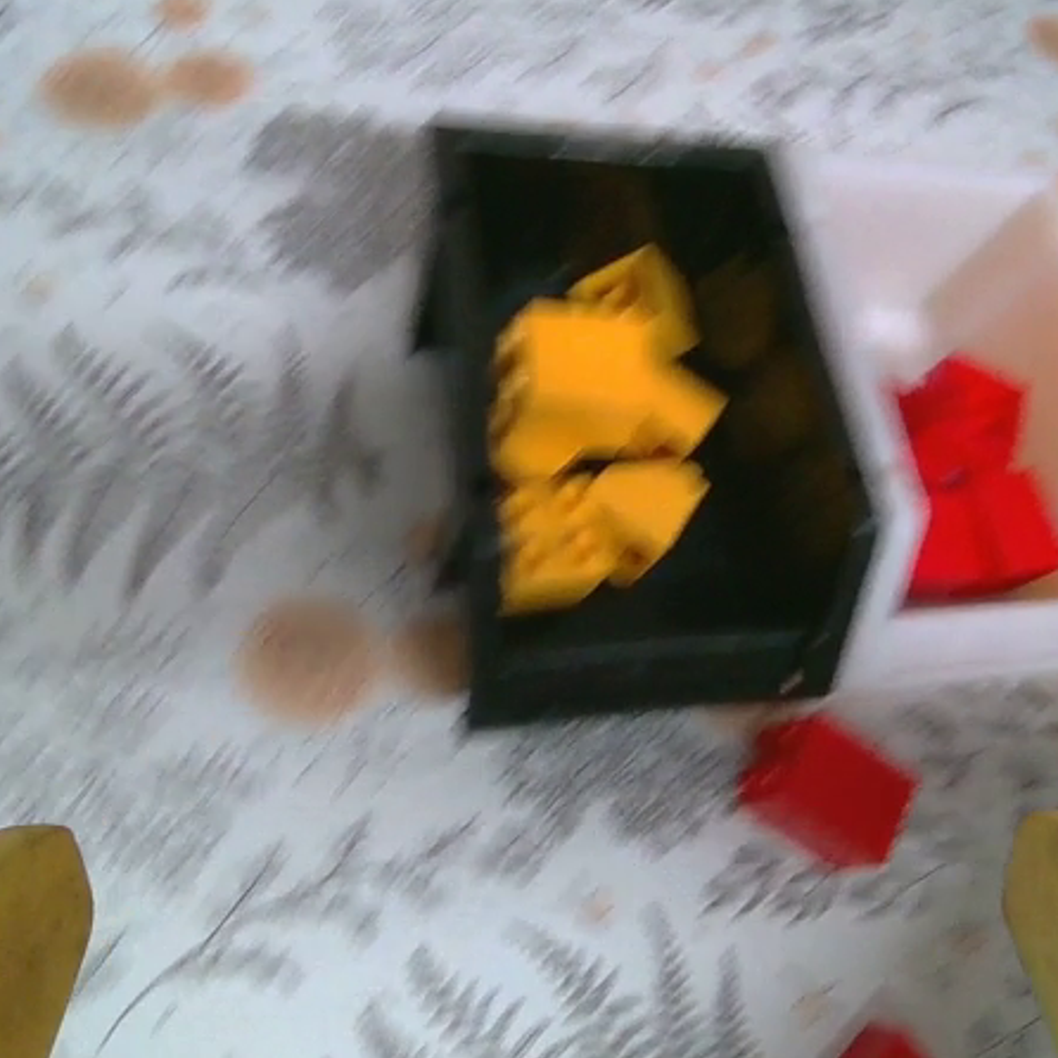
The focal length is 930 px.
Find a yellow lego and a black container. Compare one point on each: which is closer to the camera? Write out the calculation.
Yellow lego: at (632, 285), depth ≈ 34.6 cm
Black container: at (781, 606), depth ≈ 30.2 cm
Compare the depths: 30.2 < 34.6
Closer to the camera: black container
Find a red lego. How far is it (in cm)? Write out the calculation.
Location: (817, 781)
Opposite edges: (794, 839), (860, 740)
Size in the image = √((860 − 794)² + (839 − 740)²) = 119 px
Physical size ≈ 3.8 cm
Depth = focal length × physical size / size in the image = 930 × 3.8 / 119 = 29.7 cm
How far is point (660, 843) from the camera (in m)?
0.293
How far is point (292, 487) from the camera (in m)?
0.309
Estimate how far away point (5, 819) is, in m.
0.253
